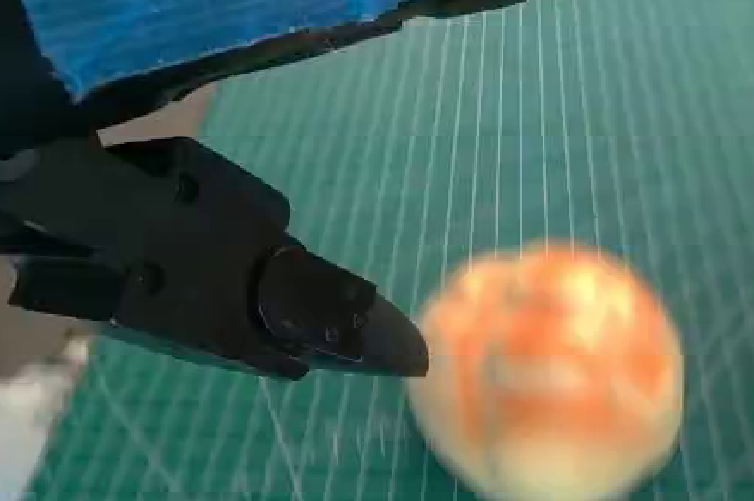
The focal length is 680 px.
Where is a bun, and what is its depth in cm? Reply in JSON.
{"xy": [547, 376], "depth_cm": 16.8}
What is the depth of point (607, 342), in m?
0.172
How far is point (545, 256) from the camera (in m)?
0.198
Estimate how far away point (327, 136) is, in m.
0.314
